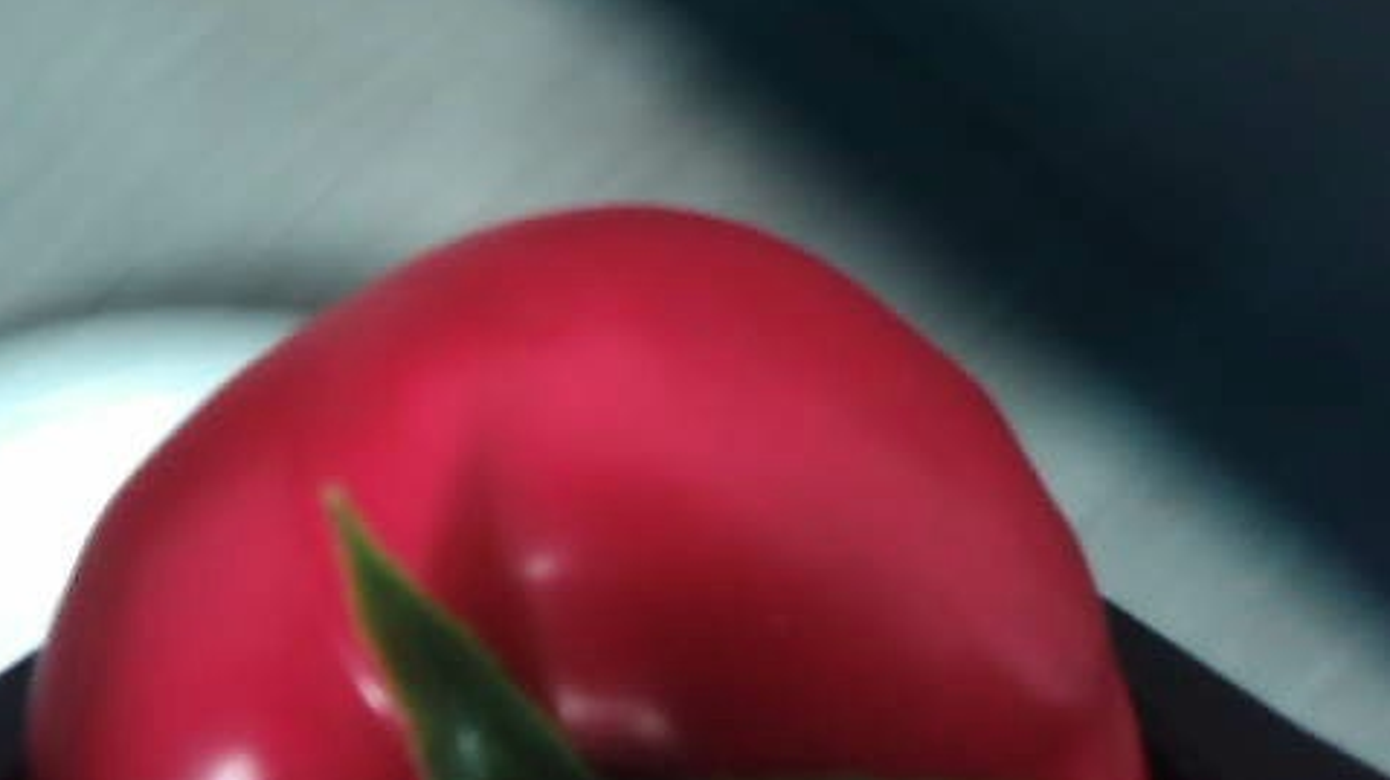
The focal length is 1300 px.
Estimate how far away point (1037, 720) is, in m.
0.070
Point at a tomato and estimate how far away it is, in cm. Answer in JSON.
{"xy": [735, 529], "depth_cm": 7.1}
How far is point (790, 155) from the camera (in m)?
0.186
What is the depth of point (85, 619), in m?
0.078
